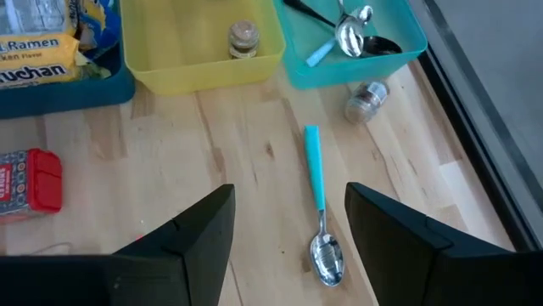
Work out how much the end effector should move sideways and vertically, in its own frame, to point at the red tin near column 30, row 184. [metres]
The gripper should go 0.247 metres left and 0.070 metres down.
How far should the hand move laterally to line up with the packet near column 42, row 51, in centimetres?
It's 22.1 centimetres left.
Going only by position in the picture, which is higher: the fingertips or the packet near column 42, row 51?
In the picture, the packet near column 42, row 51 appears higher than the fingertips.
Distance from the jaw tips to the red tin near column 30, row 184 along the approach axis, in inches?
5.7 inches.
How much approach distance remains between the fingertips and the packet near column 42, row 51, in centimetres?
17.2 centimetres from the fingertips.
